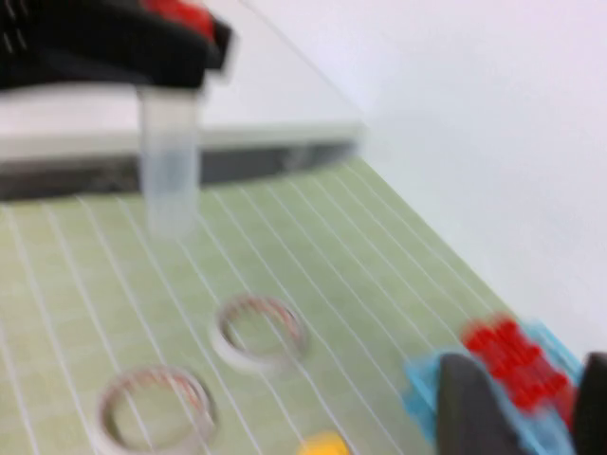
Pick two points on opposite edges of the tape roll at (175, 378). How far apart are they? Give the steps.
Real size ≈ 9.7 cm
Edges: (96, 410), (210, 410)
Size in the image = 210 − 96 = 114 px
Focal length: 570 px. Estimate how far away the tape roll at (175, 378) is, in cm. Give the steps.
Depth = focal length × real size / size in the image = 570 × 9.7 / 114 = 48.5 cm
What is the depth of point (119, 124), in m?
0.660
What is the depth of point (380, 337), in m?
0.644
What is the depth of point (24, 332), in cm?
52.9
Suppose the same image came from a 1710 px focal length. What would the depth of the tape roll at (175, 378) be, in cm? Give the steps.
Depth = focal length × real size / size in the image = 1710 × 9.7 / 114 = 145.5 cm
